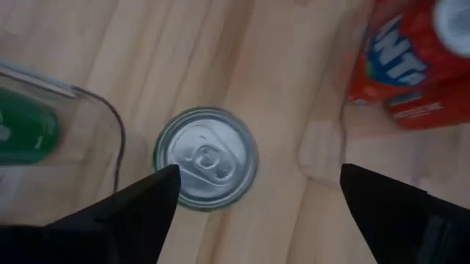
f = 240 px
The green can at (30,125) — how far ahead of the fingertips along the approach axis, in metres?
Roughly 0.085 m.
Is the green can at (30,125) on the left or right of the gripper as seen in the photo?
Left.
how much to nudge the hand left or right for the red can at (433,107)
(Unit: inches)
Right by 7.0 in.
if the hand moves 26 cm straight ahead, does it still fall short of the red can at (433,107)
Nope.
